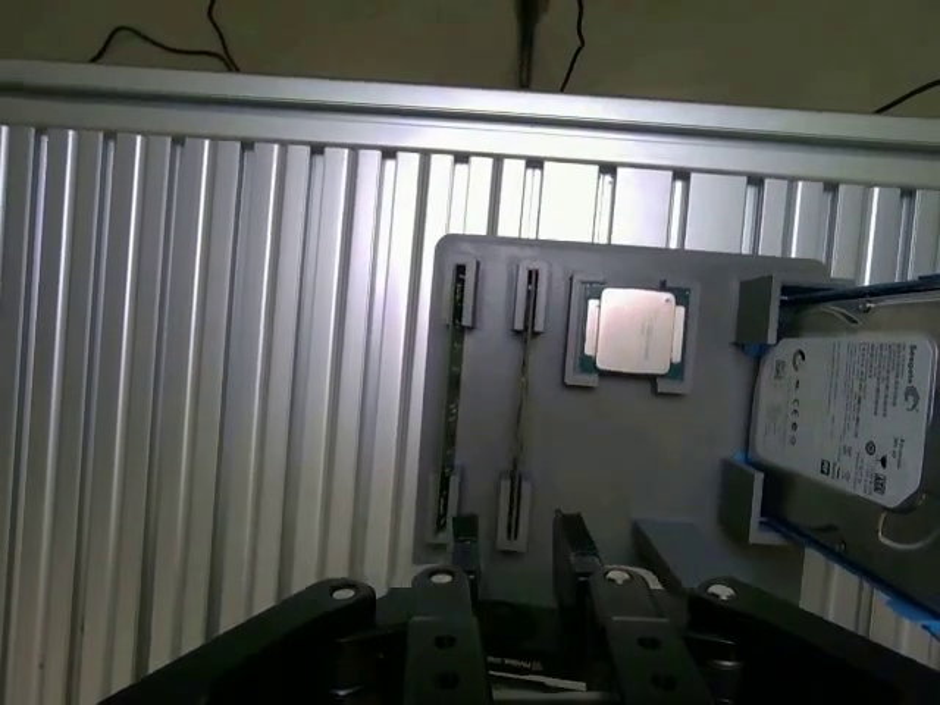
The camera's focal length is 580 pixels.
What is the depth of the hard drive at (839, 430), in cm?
22.9
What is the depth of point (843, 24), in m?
1.089
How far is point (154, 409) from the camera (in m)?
0.326
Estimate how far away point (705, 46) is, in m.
1.094
